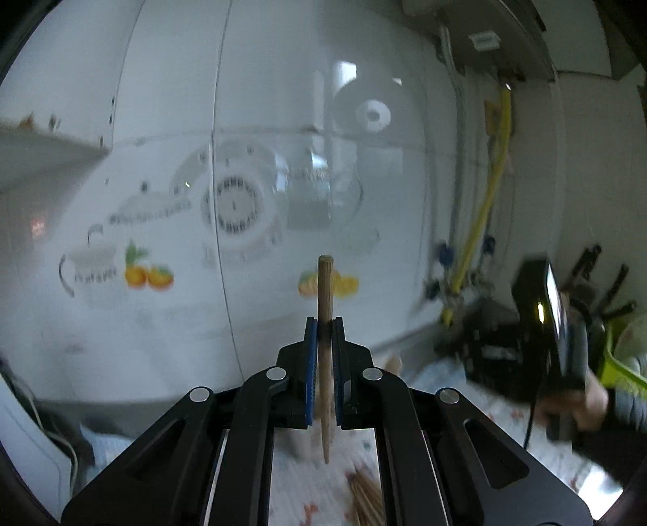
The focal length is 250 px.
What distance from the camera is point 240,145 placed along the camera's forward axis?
0.246 metres

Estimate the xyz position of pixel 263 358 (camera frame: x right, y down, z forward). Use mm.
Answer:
(-93, 145, 346)

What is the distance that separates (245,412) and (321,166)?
0.948 feet

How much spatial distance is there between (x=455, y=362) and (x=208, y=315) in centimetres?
56.1

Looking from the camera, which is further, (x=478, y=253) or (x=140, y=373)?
(x=478, y=253)

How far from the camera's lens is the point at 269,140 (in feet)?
0.850

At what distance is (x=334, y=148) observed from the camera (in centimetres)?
29.8

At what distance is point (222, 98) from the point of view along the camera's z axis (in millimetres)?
217

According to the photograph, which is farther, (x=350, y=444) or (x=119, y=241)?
(x=350, y=444)

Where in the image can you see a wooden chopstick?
[324, 291]

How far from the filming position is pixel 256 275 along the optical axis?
11.94 inches

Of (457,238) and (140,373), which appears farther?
(457,238)

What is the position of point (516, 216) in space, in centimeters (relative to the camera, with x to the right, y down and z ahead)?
(48.1, -11.5, 48.7)

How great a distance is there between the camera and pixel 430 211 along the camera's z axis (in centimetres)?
41.0

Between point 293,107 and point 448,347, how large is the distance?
2.003 ft

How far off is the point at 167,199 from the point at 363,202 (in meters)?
0.254

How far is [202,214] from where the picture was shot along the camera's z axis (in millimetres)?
251

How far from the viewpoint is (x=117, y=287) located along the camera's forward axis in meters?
0.221
